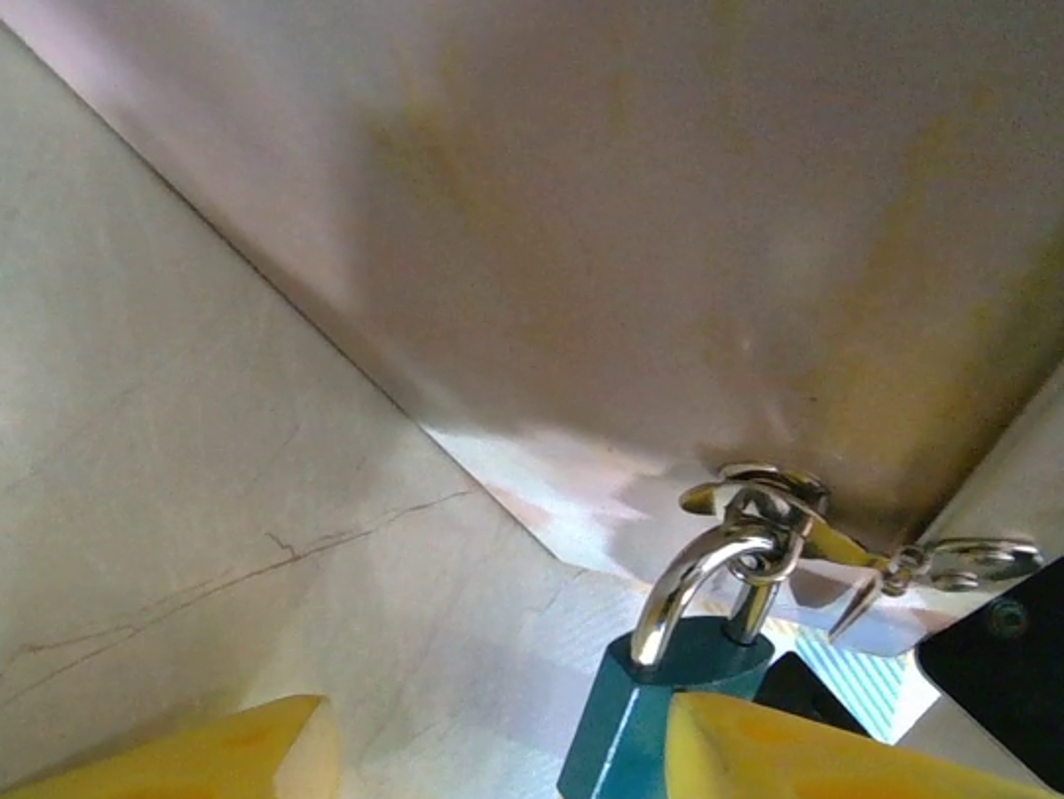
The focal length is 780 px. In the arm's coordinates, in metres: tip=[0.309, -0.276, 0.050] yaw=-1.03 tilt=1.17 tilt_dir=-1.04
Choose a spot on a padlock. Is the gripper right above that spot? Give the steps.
Padlock: at (612, 784)
Spot straight below the gripper: (285, 664)
Gap right in the picture ≈ 0.007 m
Gap up in the picture ≈ -0.011 m
Picture right, in the arm's axes = (cos(yaw), sin(yaw)) = (cos(-1.03), sin(-1.03)) = (0.515, -0.857)
Picture up, in the arm's axes = (-sin(yaw), cos(yaw)) = (0.857, 0.515)
Move = gap right × picture right + gap up × picture up = 0.007 × (0.515, -0.857) + (-0.011) × (0.857, 0.515) = (-0.006, -0.012) m
Target = tip + move = (0.309, -0.276) + (-0.006, -0.012) = (0.303, -0.288) m
Length of the move = √((-0.006)² + (-0.012)²) = 0.013 m
Lined up (within 0.02 m)? 0.013 < 0.02, so yes
